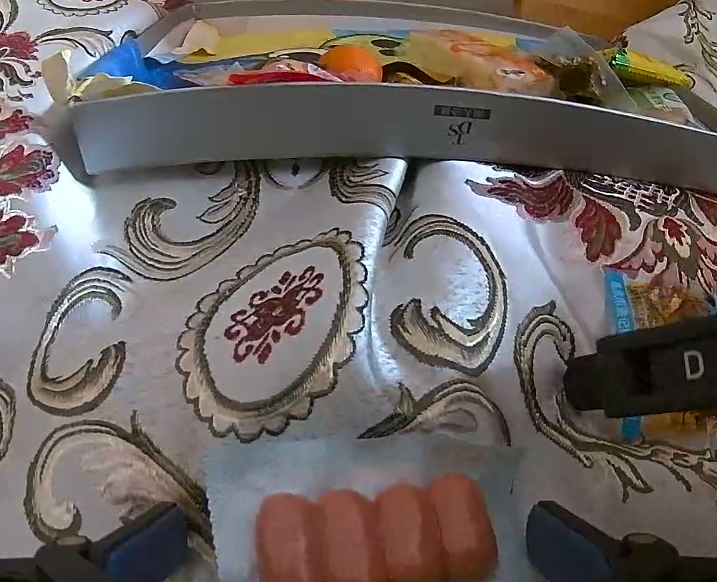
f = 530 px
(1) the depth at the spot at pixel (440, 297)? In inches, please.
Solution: ~6.8 inches.
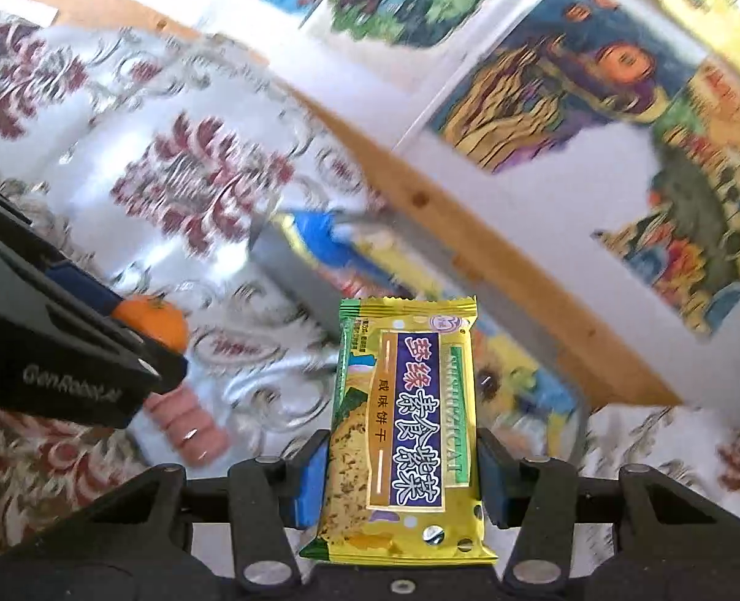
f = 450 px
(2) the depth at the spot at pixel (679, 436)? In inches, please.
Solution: ~15.5 inches.
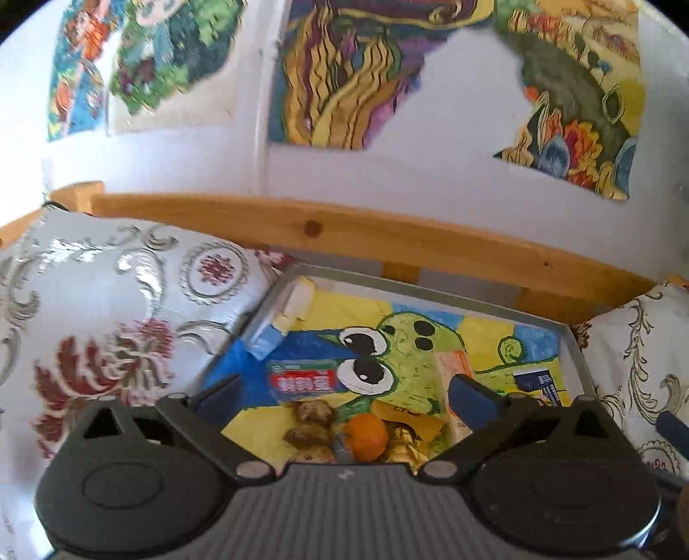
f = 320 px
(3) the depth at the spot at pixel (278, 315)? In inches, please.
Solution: ~13.1 inches.
